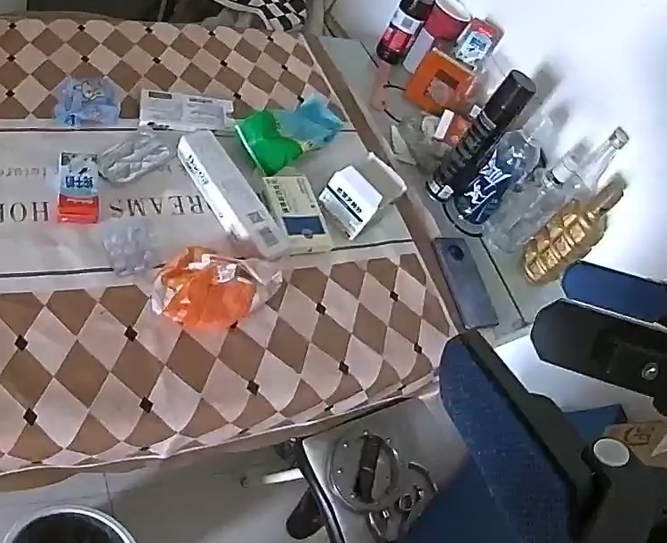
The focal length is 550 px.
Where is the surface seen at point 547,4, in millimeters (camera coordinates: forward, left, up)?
(853, -415, 454)

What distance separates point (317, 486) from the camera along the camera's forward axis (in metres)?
0.876

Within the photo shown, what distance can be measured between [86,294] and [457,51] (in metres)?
0.807

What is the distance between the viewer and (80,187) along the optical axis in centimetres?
58.4

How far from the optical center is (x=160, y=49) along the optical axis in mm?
813

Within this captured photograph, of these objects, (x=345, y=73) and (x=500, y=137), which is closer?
(x=500, y=137)

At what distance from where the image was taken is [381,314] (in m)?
0.724

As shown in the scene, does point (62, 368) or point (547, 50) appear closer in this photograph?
point (62, 368)

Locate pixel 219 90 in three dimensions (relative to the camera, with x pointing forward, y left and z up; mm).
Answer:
(819, 179, 288)

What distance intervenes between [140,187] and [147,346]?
22.1cm

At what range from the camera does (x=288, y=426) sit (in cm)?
66.6

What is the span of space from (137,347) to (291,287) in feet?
0.696

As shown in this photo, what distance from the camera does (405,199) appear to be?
867mm

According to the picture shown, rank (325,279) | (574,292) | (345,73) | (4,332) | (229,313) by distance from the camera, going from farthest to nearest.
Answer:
(345,73), (325,279), (229,313), (4,332), (574,292)

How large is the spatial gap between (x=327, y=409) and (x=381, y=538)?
1.199 feet

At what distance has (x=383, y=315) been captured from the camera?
2.380ft

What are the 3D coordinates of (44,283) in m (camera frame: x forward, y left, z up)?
(0.535, 0.312, -0.022)

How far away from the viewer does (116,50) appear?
30.23 inches

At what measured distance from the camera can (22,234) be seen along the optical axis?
1.801 ft

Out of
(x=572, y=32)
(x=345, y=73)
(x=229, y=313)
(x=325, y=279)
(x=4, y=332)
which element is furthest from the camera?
(x=345, y=73)

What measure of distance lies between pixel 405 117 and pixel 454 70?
13.2 cm

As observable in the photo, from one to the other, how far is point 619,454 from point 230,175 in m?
0.654
